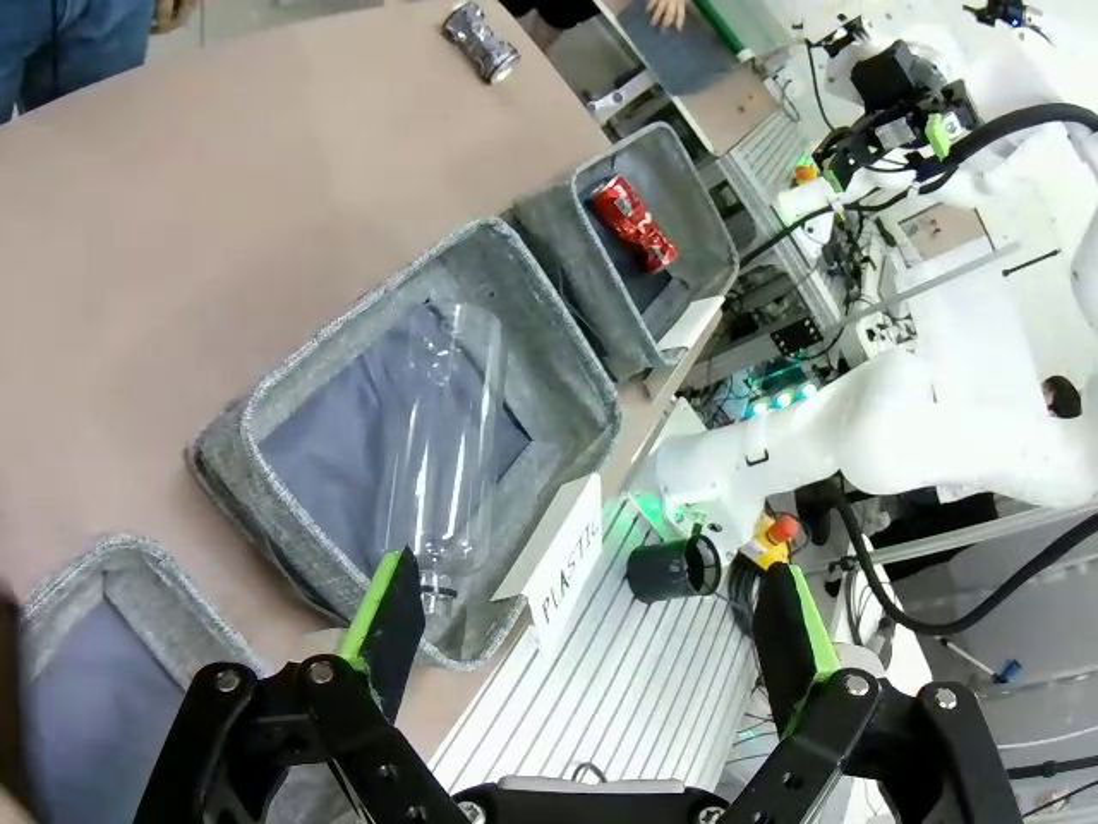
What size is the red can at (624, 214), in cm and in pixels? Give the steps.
True size ≈ 12.7 cm
Opposite edges: (601, 187), (668, 263)
Size in the image = √((668 − 601)² + (263 − 187)²) = 101 px
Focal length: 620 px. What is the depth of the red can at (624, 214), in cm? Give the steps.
Depth = focal length × true size / size in the image = 620 × 12.7 / 101 = 78.0 cm
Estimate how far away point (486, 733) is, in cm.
61.0
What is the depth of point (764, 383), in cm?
215.0
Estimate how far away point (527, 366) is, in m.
0.551
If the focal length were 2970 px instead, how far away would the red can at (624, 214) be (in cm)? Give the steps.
Depth = focal length × true size / size in the image = 2970 × 12.7 / 101 = 373.5 cm
